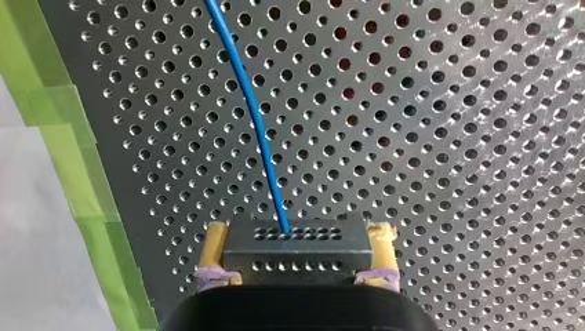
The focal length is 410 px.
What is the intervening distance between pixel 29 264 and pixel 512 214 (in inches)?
16.33

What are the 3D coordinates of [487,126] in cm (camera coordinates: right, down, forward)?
(13.6, -3.6, 29.3)

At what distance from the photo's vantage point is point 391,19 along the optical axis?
0.878ft

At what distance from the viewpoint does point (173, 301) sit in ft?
1.250

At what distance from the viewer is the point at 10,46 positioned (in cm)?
29.1

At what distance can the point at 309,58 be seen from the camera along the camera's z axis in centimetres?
28.1

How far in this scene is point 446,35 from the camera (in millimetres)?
269

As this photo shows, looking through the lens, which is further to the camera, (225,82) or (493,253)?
(493,253)

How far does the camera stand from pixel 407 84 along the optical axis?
0.948 feet

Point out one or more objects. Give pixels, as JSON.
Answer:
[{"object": "dark grey connector block", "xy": [294, 248]}, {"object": "thin blue cable", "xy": [258, 116]}]

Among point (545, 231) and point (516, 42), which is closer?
point (516, 42)

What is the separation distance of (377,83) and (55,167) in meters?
0.256

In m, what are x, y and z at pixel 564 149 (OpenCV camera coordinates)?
(0.193, -0.020, 0.297)

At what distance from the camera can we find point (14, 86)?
0.304 meters

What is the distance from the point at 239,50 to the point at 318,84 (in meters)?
0.058

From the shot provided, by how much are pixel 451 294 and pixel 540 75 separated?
0.619ft

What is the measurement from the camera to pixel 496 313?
36.3cm
